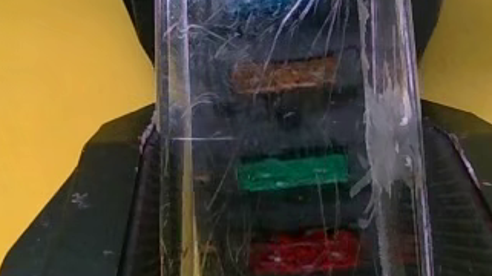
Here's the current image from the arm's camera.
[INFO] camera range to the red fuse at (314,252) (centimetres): 9
